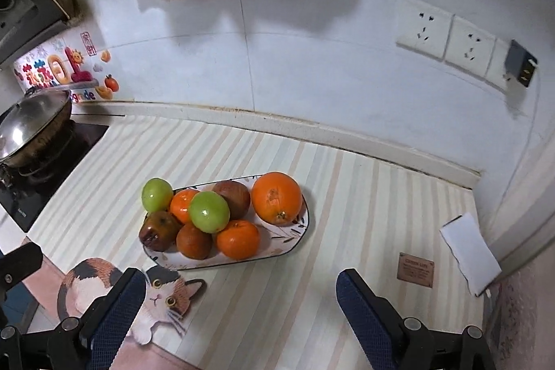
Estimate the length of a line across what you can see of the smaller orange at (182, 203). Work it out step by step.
True span ≈ 5.5 cm
Opposite edges: (178, 220), (187, 188)
Span in the image = √((187 - 178)² + (220 - 188)²) = 33 px
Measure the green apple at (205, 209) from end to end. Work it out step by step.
True span ≈ 5.8 cm
Opposite edges: (191, 202), (228, 222)
Span in the image = √((228 - 191)² + (222 - 202)²) = 42 px
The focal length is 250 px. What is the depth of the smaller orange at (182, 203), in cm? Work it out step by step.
Distance = focal length × true span / span in the image = 250 × 5.5 / 33 = 41.7 cm
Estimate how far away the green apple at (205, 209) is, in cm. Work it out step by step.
Distance = focal length × true span / span in the image = 250 × 5.8 / 42 = 34.5 cm
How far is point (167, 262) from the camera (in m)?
0.377
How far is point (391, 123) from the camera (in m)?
0.414
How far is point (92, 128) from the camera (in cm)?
69.7
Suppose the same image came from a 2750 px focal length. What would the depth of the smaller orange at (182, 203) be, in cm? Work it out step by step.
Distance = focal length × true span / span in the image = 2750 × 5.5 / 33 = 458.3 cm
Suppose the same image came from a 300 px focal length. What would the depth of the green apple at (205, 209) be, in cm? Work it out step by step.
Distance = focal length × true span / span in the image = 300 × 5.8 / 42 = 41.4 cm
